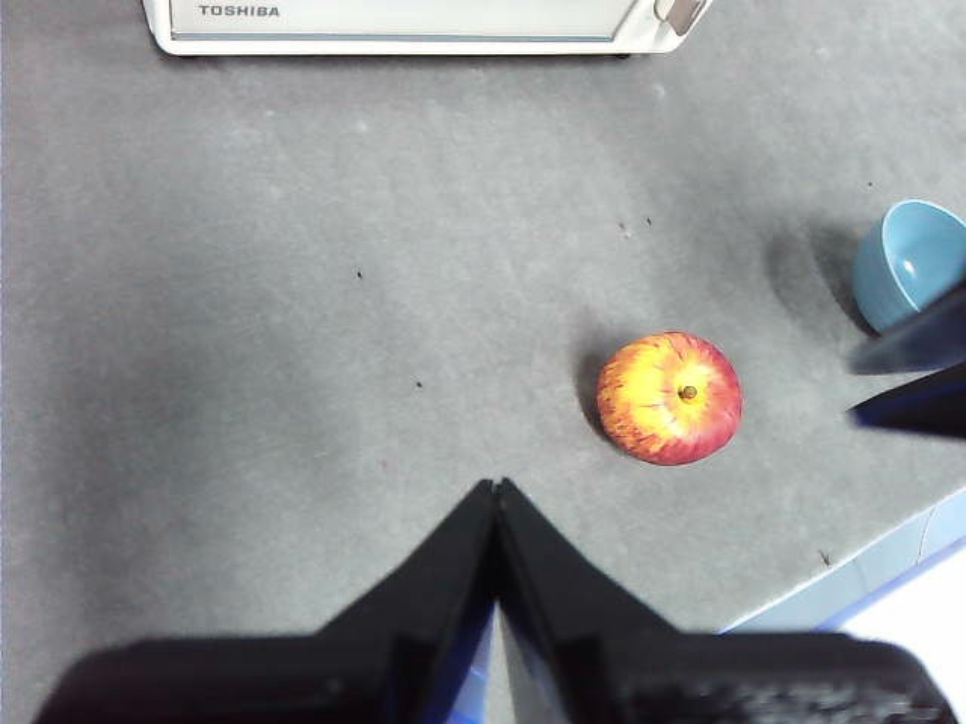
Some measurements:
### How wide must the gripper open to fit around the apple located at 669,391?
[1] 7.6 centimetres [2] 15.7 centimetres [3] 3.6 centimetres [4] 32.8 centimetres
[1]

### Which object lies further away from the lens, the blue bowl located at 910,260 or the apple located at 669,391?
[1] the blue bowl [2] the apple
[1]

